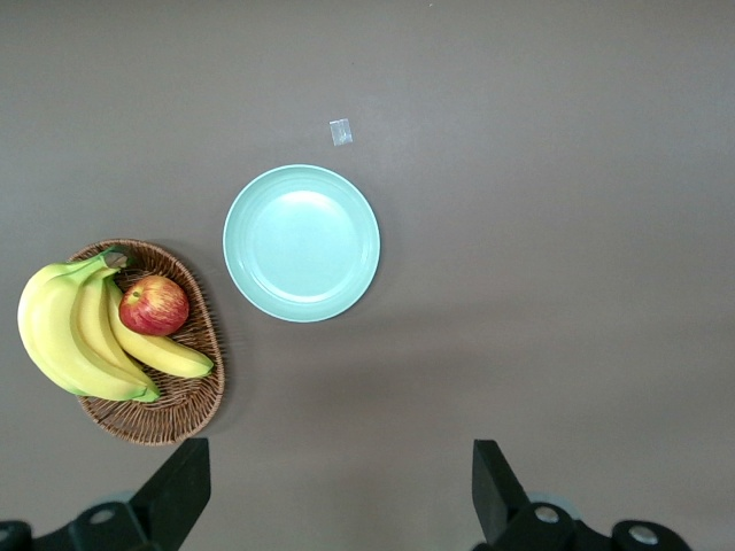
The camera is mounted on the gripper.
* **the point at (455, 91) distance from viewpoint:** 54.9 centimetres.
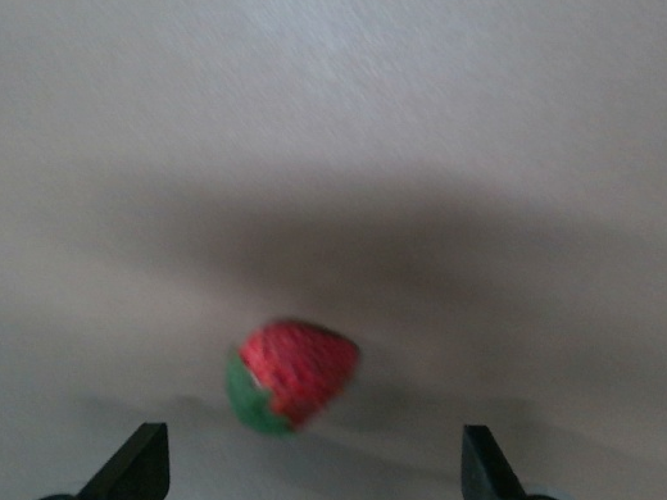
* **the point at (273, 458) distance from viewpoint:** 16.8 centimetres.
